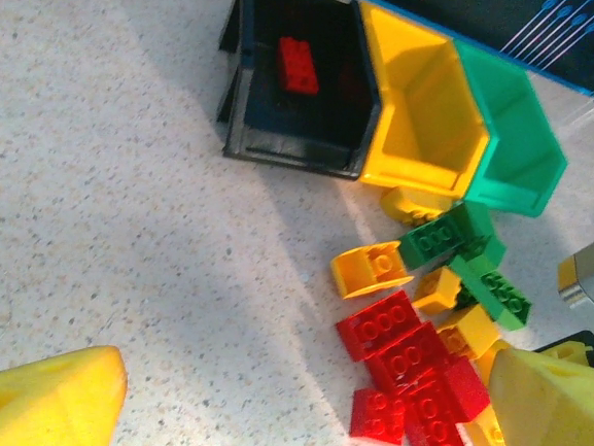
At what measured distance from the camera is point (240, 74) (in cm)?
28.4

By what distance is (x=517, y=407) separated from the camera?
0.081 m

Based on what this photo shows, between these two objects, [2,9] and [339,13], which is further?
[339,13]

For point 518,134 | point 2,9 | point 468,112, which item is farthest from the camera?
point 518,134

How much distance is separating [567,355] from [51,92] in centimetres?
38.4

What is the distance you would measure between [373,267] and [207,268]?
124 mm

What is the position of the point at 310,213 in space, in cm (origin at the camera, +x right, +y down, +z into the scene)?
(1.2, -0.8, 35.0)

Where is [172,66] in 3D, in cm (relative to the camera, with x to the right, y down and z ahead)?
(-11.1, -14.0, 35.8)

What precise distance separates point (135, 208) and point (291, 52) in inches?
8.81

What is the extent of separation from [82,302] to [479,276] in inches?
12.62

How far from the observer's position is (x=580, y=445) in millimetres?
64

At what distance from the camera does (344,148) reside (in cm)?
33.8

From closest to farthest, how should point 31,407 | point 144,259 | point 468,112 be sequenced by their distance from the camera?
point 31,407 → point 144,259 → point 468,112

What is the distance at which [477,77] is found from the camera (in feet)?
1.560

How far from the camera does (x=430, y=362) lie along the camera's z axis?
30.9 centimetres

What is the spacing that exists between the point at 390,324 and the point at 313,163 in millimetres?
143

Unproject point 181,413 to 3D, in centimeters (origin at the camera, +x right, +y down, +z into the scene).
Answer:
(-7.0, 11.6, 24.2)

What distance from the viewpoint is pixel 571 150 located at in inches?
24.45

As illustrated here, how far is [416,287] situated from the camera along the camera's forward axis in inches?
14.30

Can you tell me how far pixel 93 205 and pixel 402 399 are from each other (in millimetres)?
257

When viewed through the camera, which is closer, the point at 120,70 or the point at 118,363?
the point at 118,363

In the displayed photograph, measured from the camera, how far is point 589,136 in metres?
0.673

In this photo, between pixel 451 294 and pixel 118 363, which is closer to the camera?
pixel 118 363
